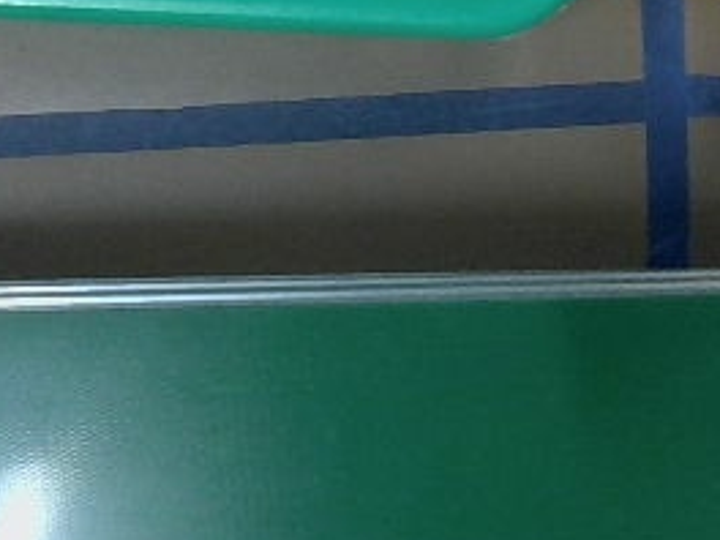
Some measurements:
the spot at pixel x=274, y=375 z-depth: 0.245 meters
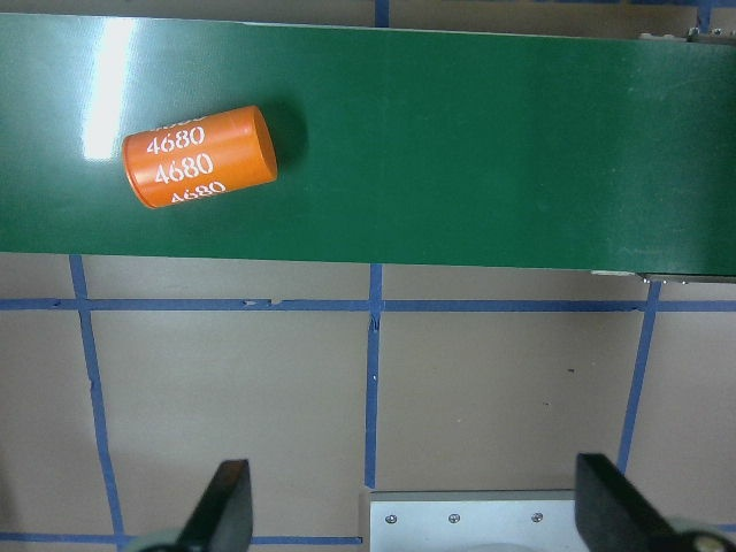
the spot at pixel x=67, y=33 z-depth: 0.324 meters
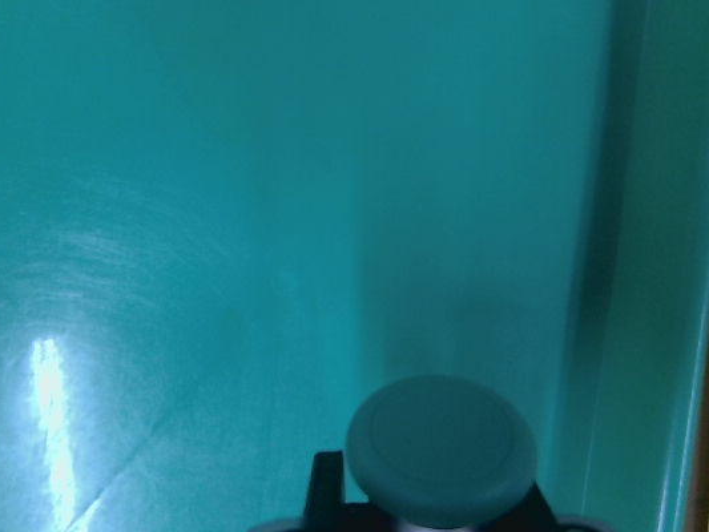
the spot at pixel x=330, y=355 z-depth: 0.198 meters
